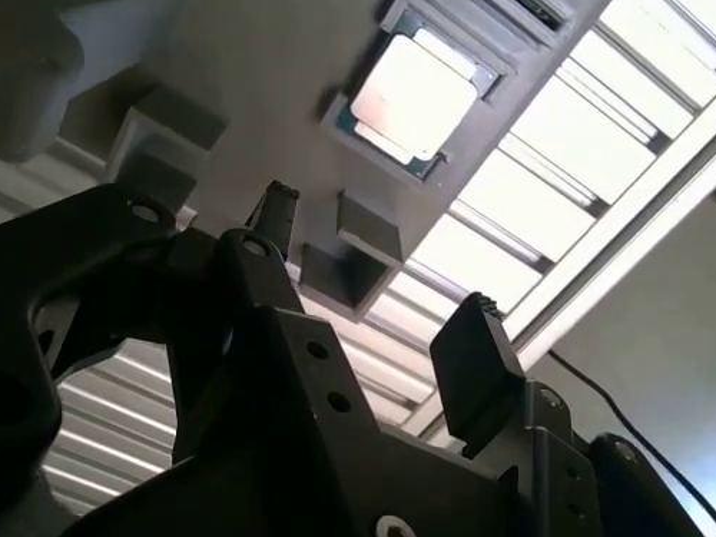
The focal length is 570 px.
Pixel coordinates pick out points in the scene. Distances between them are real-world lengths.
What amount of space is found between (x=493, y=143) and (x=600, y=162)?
0.187 ft

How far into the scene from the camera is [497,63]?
23.4 cm

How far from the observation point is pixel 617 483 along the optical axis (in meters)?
0.103

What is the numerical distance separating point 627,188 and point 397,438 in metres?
0.243

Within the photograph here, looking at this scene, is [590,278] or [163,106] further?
[590,278]

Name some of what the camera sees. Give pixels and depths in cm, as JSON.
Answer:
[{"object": "cpu", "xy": [410, 90], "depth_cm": 23.3}]

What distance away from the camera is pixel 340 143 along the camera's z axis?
25.9 cm

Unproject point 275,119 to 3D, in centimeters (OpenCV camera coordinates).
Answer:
(-3.6, -6.6, 25.3)

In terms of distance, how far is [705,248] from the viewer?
77.5 cm

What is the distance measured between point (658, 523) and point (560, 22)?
0.591 feet

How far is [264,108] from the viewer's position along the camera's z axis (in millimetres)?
250

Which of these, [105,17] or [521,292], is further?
[521,292]

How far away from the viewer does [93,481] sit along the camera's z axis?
383 mm

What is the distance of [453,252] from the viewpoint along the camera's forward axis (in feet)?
0.973

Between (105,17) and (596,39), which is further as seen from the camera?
(596,39)

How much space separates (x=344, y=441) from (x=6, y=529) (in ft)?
0.123

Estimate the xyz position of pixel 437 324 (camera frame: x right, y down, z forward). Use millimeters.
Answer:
(45, 32, 320)

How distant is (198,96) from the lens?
248 millimetres
